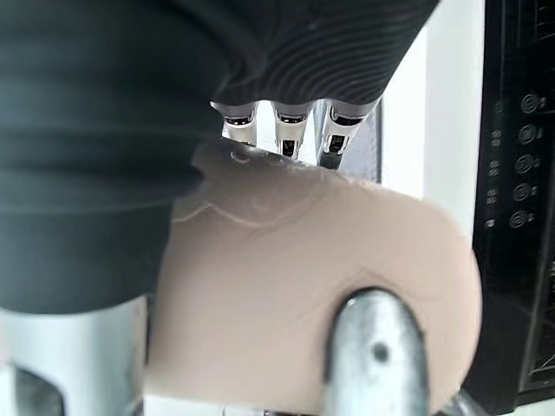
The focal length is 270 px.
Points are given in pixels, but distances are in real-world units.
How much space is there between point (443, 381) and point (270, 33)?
124 millimetres

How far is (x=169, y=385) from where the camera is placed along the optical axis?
9.1cm

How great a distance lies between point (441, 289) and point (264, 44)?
0.302 ft

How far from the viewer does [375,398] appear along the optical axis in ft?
0.283

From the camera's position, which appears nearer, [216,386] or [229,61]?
[229,61]

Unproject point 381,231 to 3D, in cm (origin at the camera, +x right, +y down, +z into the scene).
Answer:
(3.7, 0.3, 8.7)

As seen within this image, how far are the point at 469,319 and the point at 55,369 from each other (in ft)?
0.407

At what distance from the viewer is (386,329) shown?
0.253 ft

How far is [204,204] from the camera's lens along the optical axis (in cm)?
8.4

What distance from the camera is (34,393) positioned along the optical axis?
60 mm

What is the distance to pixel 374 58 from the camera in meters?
0.073

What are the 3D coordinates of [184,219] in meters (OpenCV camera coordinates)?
(-0.024, -0.001, 0.082)

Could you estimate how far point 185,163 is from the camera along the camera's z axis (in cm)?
6.4

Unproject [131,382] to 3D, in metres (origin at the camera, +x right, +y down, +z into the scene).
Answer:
(-0.034, 0.042, 0.071)

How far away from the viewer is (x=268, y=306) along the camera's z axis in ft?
0.293

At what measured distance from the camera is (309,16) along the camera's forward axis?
0.061m

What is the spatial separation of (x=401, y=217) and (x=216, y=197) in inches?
2.41

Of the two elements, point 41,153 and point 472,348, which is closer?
point 41,153

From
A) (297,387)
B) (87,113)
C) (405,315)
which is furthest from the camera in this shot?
(297,387)

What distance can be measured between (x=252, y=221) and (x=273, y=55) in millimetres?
46

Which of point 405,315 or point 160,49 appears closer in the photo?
point 160,49

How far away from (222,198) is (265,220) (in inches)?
0.61

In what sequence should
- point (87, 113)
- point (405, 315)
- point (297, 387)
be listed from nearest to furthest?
point (87, 113) → point (405, 315) → point (297, 387)
